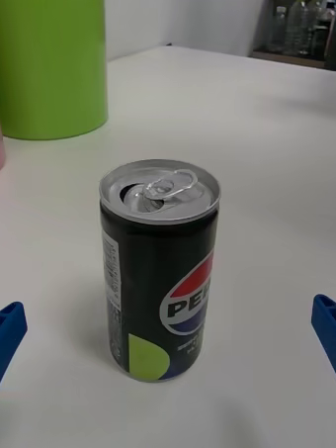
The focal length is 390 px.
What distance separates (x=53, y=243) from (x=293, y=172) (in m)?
0.251

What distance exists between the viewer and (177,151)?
1.429 ft

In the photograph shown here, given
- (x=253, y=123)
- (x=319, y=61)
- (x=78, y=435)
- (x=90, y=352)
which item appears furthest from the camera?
(x=319, y=61)

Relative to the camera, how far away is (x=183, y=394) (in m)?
0.200

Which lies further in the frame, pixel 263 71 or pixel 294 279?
pixel 263 71

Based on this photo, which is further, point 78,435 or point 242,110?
point 242,110

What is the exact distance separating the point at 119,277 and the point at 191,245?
3.6cm

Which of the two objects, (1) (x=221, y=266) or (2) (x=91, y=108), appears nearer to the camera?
(1) (x=221, y=266)

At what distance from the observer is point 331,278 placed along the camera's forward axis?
0.271 meters

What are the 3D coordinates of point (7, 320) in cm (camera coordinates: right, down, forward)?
(-6.1, 3.7, 15.0)

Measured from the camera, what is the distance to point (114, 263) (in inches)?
6.60

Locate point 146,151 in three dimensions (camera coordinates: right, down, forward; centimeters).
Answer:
(-2.4, -8.1, 43.0)

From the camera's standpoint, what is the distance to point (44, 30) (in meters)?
0.377

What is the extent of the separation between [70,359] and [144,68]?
62.3cm

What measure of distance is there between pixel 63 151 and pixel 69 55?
0.101 meters

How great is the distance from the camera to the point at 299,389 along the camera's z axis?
0.660ft

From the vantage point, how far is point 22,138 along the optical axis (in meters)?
0.441

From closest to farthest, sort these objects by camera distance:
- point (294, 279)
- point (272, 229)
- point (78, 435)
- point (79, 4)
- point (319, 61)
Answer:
1. point (78, 435)
2. point (294, 279)
3. point (272, 229)
4. point (79, 4)
5. point (319, 61)

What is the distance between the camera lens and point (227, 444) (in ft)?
0.588

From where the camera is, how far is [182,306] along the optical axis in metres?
0.175

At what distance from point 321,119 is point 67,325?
18.01 inches

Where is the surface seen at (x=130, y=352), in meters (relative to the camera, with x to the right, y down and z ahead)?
(-0.018, 0.063, 0.195)

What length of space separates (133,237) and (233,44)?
129.7 centimetres
